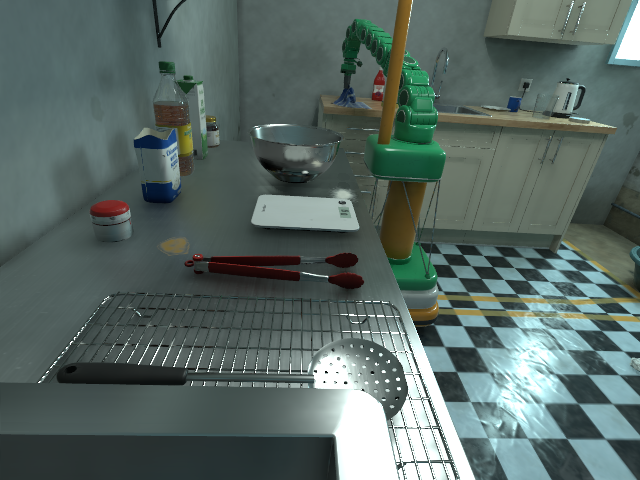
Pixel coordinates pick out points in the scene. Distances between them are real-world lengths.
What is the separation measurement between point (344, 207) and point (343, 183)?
0.23 meters

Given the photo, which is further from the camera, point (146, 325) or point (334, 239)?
point (334, 239)

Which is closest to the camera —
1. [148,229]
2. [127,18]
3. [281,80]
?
[148,229]

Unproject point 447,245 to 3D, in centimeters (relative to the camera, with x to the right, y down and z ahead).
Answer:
(93.4, 4.0, 262.4)

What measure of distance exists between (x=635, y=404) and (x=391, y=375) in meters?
1.72

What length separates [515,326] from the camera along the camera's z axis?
6.102ft

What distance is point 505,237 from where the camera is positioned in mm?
2639

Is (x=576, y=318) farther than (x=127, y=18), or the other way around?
(x=576, y=318)

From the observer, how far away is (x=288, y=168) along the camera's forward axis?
91.3 centimetres

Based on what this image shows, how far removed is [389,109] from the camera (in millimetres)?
1411

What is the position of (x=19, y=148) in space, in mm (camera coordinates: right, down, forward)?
(-485, -148, 577)

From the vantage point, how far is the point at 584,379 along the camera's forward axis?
157.3cm

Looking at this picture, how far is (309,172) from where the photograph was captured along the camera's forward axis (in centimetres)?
93.4

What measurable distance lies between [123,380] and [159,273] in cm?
23.8

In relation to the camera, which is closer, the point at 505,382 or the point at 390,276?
the point at 390,276

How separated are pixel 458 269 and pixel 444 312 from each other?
512mm

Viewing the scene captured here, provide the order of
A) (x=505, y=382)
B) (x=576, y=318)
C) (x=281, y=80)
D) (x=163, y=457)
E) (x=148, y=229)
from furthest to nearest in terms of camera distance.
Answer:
(x=281, y=80) → (x=576, y=318) → (x=505, y=382) → (x=148, y=229) → (x=163, y=457)

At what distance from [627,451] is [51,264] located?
1836 mm

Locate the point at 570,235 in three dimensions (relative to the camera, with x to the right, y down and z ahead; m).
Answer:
(2.066, -0.037, 2.953)

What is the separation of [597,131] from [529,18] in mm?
800

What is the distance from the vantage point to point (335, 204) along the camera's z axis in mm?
825

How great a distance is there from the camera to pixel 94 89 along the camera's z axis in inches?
30.64

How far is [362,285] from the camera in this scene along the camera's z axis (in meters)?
0.57
